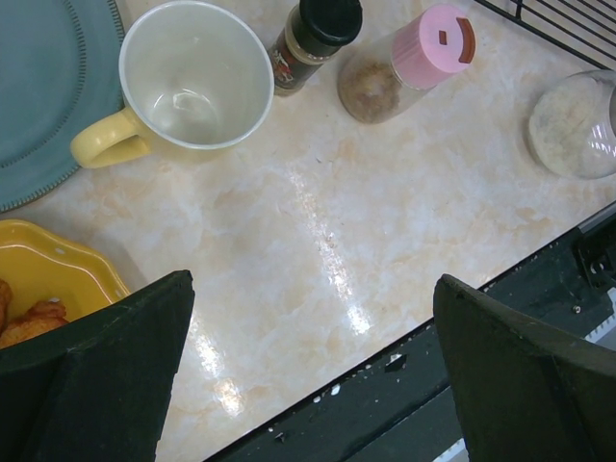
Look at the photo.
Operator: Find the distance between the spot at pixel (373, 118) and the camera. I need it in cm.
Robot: Approximately 35.9 cm.
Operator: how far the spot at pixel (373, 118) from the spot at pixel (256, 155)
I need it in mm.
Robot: Around 107 mm.
